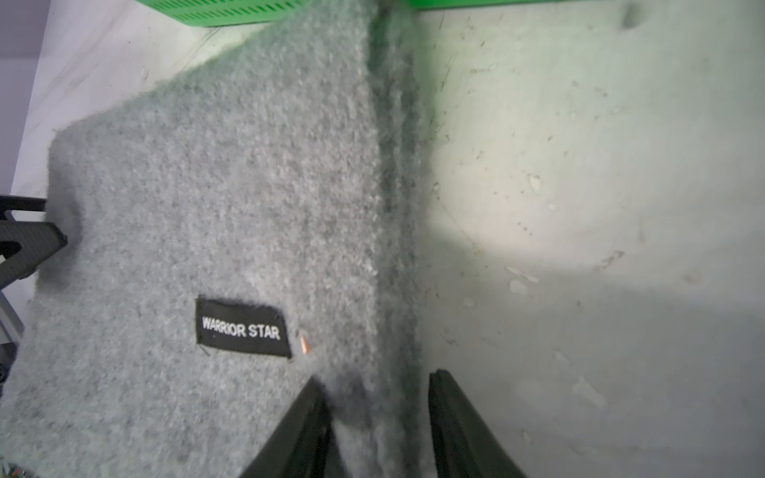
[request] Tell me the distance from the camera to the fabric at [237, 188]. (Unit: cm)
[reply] It's about 10.2 centimetres away.
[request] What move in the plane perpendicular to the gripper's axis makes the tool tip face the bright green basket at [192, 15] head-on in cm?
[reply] Just 12.8 centimetres left and 13.2 centimetres up.
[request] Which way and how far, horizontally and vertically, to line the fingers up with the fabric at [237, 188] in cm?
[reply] The offset is 5.5 centimetres left and 5.7 centimetres up.
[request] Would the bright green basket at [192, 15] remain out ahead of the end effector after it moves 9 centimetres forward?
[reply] yep
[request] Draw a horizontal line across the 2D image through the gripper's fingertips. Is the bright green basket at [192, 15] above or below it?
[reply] In the 2D image, the bright green basket at [192, 15] is above the gripper's fingertips.
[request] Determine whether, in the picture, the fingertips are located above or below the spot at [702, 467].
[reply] The fingertips appear above the spot at [702, 467] in the picture.
